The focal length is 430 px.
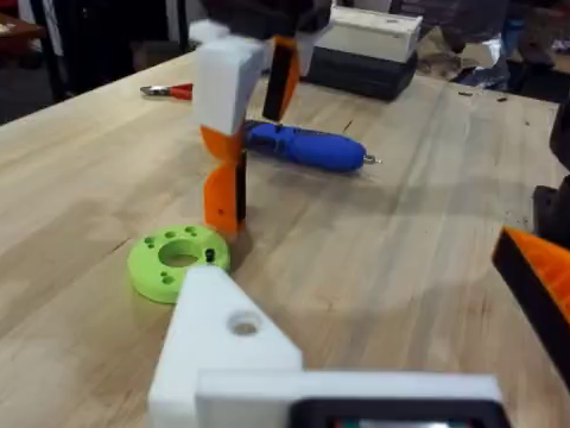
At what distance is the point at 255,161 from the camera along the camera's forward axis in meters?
0.577

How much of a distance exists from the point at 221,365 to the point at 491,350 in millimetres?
305

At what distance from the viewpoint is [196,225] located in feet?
1.503

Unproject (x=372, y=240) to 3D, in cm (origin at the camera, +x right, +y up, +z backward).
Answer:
(9.2, -2.8, -45.4)

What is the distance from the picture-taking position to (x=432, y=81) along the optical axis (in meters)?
0.909

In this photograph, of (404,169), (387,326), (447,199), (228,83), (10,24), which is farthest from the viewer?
(10,24)

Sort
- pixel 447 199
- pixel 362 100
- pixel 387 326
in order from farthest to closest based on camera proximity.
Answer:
pixel 362 100 > pixel 447 199 > pixel 387 326

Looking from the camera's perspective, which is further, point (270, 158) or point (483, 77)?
point (483, 77)

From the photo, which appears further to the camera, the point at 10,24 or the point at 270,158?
the point at 10,24

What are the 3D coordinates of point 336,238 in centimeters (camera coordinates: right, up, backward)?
(5.5, -2.6, -45.4)

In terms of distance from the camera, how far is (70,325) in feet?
1.131

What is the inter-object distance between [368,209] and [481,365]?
0.215 metres

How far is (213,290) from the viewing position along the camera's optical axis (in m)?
0.143

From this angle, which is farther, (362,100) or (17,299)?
(362,100)

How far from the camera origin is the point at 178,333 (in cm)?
12.6

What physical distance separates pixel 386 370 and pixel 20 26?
5.133 feet

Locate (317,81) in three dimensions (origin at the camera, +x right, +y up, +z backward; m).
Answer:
(0.063, 0.253, -0.827)

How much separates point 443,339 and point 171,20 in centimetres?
254.2

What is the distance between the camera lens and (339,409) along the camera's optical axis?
3.82 inches

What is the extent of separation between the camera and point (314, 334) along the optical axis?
35.0 centimetres

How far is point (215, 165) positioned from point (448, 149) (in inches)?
13.70

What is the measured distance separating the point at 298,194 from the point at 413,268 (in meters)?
0.165

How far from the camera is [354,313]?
37.1 centimetres
